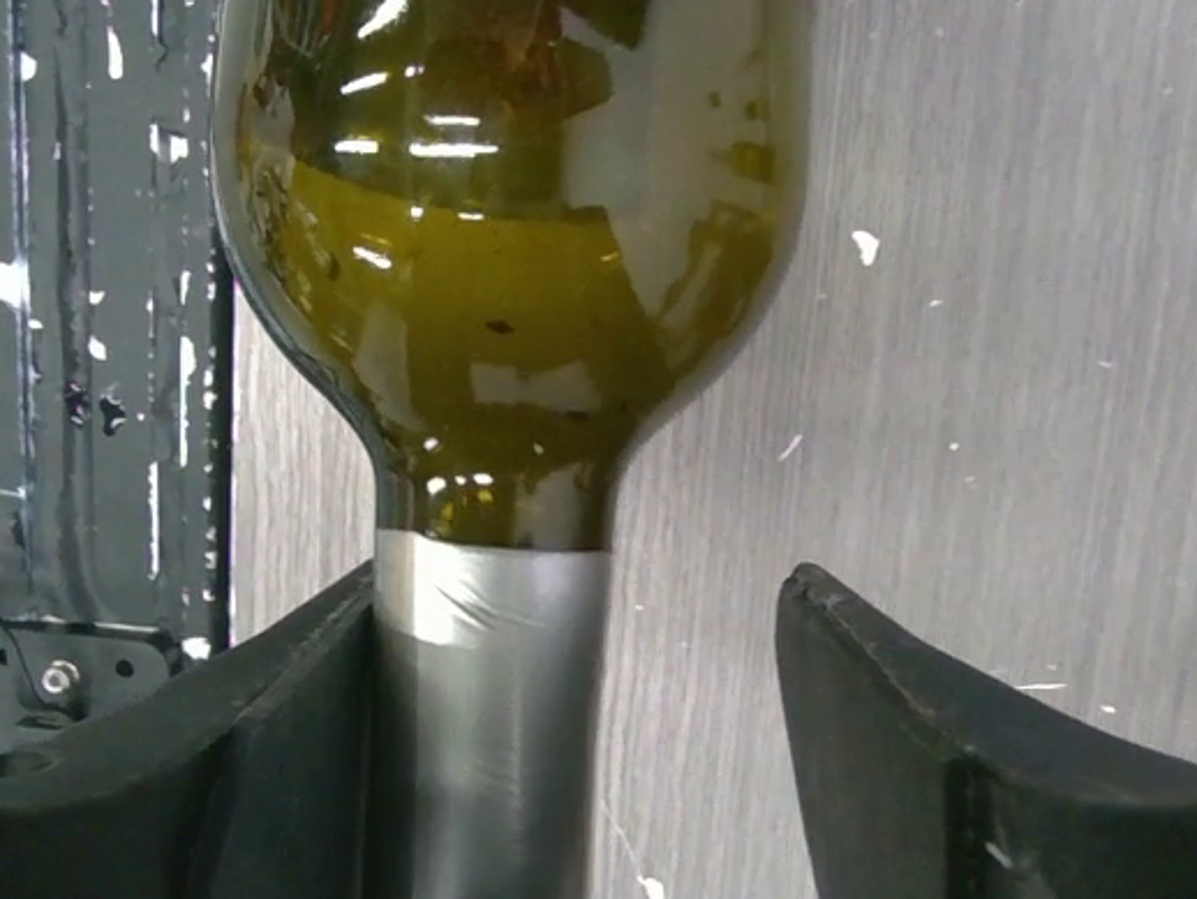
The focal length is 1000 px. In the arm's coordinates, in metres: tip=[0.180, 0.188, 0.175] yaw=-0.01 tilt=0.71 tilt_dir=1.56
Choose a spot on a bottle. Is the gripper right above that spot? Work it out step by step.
Bottle: at (514, 84)
Going straight down, the gripper lands at: (587, 581)
Gap right in the picture ≈ -0.007 m
Gap up in the picture ≈ 0.063 m
Picture right, in the arm's axes = (cos(yaw), sin(yaw)) = (cos(-0.01), sin(-0.01)) = (1.000, -0.010)
Picture up, in the arm's axes = (-sin(yaw), cos(yaw)) = (0.010, 1.000)
Move = gap right * picture right + gap up * picture up = -0.007 * (1.000, -0.010) + 0.063 * (0.010, 1.000) = (-0.006, 0.063) m
New position = tip + move = (0.180, 0.188) + (-0.006, 0.063) = (0.174, 0.251) m
Length of the move = sqrt((-0.006)^2 + 0.063^2) = 0.063 m
Lined up (within 0.02 m)? 0.063 >= 0.02, so no
